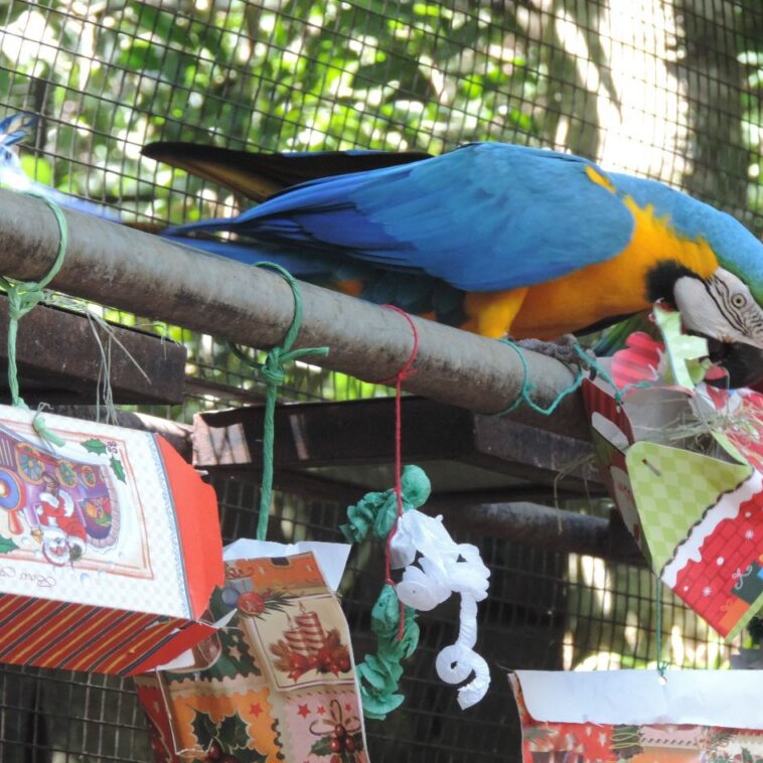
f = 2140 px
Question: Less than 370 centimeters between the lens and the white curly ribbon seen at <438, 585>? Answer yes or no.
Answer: yes

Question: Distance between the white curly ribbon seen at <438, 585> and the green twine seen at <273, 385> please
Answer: 29 centimeters

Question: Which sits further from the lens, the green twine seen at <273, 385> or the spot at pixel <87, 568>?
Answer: the green twine seen at <273, 385>

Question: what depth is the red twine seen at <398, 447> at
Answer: 214 centimeters

